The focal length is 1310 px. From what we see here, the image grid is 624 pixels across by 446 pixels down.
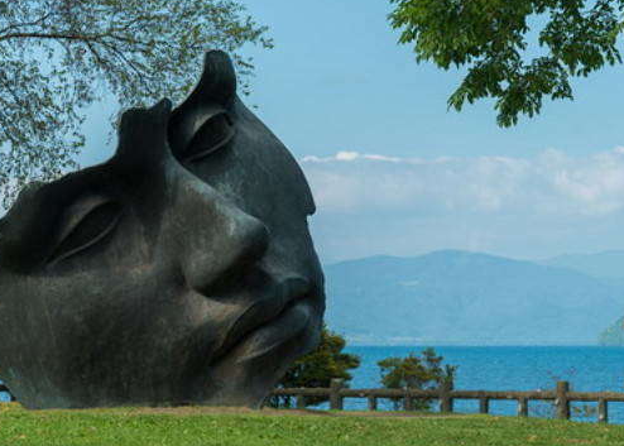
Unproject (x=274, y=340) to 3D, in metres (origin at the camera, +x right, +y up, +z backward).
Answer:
(-0.52, -1.64, -18.37)

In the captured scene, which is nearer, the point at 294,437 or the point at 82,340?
the point at 294,437

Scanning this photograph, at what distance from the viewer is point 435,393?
97.1 feet

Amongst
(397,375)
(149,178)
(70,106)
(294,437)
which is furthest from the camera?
(397,375)

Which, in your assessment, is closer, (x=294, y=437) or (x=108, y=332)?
(x=294, y=437)

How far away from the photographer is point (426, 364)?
37659 mm

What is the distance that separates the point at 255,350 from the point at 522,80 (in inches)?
249

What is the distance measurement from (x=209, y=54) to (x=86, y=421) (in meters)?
5.67

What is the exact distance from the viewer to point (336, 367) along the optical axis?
111ft

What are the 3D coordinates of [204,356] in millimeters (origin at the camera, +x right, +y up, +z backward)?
(-1494, -1854, -18301)

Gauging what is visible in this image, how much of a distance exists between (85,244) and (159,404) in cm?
247

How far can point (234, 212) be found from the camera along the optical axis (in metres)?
17.6

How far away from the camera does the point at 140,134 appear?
17697mm

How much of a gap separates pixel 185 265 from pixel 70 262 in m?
1.61

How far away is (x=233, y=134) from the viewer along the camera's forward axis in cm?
1932

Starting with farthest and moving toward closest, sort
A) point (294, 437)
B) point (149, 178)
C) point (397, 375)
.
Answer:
point (397, 375) → point (149, 178) → point (294, 437)

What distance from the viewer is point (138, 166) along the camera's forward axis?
17914 mm

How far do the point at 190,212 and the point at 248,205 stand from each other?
4.40 ft

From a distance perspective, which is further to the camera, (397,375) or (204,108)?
(397,375)

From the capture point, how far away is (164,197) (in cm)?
1802

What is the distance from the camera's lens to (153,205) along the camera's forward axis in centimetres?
1811

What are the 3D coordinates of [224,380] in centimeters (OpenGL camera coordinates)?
(-123, -222, -1856)

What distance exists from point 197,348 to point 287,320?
1.34m
